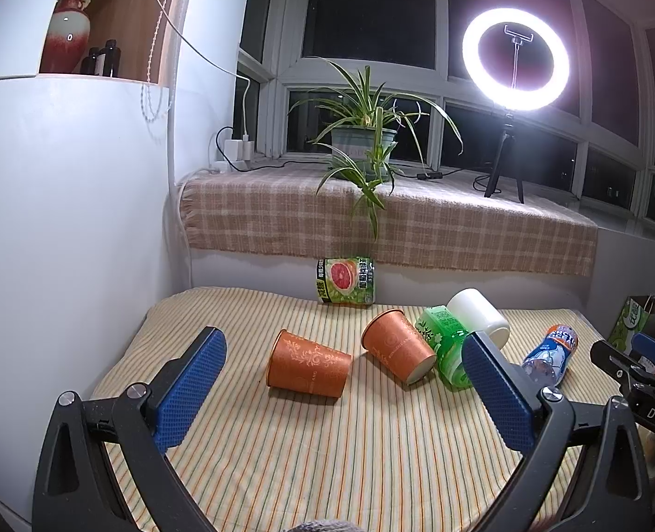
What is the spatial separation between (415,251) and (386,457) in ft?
1.19

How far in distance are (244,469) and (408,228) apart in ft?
1.44

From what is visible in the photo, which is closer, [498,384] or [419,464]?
[498,384]

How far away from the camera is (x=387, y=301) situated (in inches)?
21.62

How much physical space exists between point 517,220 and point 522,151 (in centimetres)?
98.0

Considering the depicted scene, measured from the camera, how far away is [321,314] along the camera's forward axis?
0.47m

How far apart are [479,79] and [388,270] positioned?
48.1cm

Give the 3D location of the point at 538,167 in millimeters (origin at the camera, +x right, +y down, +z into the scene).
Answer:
(1070, -489, 1102)

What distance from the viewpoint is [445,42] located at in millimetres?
883

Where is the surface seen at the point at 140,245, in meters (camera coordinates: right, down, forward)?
(-0.334, -0.032, 0.430)

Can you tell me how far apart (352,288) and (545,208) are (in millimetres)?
496

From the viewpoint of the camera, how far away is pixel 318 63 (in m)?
0.99

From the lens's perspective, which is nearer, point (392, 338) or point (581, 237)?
point (392, 338)

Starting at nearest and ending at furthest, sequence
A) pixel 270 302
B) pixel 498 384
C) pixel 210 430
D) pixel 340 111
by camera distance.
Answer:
pixel 498 384, pixel 210 430, pixel 270 302, pixel 340 111

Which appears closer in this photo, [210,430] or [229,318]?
[210,430]

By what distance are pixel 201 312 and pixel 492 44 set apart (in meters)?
0.82

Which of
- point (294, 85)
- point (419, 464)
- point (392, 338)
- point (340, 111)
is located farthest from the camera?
point (294, 85)

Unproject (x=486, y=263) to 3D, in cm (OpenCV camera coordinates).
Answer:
(31.3, -0.1, 50.1)

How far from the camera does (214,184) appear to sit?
0.49 metres

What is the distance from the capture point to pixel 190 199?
500mm

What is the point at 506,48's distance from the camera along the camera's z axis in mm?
406

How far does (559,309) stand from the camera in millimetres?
481

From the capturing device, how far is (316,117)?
3.768ft
